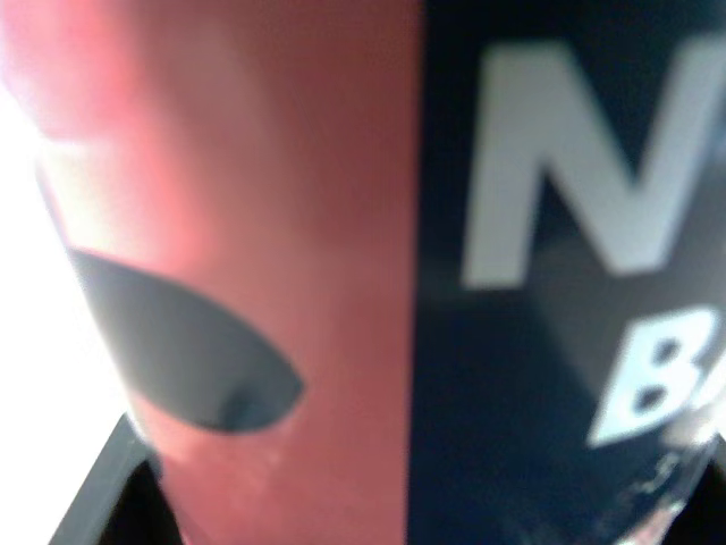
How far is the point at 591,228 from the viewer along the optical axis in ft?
0.152

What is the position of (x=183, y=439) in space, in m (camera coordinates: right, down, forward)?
(-0.029, 0.027, 0.070)

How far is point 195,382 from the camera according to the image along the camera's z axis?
0.062 m

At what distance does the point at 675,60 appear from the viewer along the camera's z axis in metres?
0.040

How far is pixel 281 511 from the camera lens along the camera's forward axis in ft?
0.233

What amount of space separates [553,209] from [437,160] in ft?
0.043

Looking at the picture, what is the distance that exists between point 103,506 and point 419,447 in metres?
0.051

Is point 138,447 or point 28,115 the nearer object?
point 28,115

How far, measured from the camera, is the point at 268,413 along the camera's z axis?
0.202 ft

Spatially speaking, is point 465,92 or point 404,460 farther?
point 404,460

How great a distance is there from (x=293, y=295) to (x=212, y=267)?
0.010m

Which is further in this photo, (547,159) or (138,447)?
(138,447)

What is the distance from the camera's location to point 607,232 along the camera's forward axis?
0.047 meters

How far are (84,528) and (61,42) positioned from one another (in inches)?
2.62

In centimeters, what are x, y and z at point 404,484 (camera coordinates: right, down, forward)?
(0.6, 3.0, 6.4)

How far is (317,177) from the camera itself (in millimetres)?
44

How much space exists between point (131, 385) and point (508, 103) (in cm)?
6.6

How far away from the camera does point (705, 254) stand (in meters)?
0.051

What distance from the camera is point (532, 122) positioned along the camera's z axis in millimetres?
42

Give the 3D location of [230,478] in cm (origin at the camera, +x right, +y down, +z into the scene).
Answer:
(-2.1, 3.3, 7.1)
